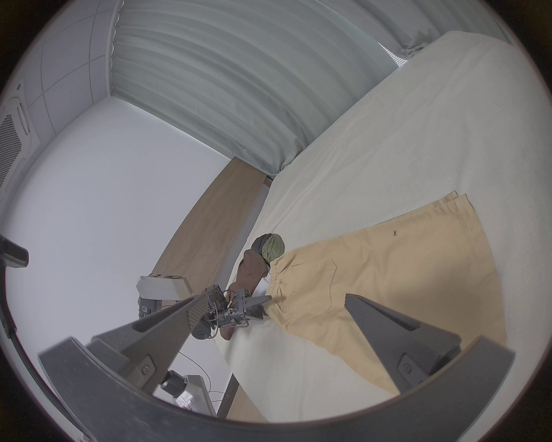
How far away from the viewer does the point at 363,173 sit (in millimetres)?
385

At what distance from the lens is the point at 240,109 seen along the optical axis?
1.033 metres

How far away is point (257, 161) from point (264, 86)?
70.0 centimetres

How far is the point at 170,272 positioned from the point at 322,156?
1158mm

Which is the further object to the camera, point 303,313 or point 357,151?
point 357,151

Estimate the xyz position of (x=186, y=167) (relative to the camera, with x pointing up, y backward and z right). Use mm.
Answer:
(490, -1168, -798)

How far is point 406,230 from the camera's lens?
0.677 feet

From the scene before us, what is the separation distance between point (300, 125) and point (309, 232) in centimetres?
98.9

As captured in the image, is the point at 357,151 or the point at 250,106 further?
the point at 250,106

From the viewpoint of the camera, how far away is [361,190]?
1.183 ft

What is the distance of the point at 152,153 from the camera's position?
3.406 feet

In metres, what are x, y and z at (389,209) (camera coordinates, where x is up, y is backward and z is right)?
(0.026, -0.257, 0.233)

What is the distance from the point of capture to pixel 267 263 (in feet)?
1.968

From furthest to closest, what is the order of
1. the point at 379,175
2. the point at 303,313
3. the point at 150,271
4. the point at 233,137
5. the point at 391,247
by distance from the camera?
the point at 233,137, the point at 150,271, the point at 379,175, the point at 303,313, the point at 391,247

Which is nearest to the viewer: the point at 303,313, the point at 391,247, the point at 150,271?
the point at 391,247

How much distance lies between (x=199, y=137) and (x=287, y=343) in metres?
1.695

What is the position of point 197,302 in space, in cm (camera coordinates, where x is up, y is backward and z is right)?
(-5.2, -8.2, -5.0)

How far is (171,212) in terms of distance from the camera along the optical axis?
0.985 metres

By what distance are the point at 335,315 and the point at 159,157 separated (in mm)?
1601

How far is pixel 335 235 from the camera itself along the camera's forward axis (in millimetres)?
366

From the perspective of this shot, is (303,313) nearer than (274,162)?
Yes

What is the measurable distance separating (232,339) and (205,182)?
1170 millimetres

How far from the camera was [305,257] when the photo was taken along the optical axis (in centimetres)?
36.6
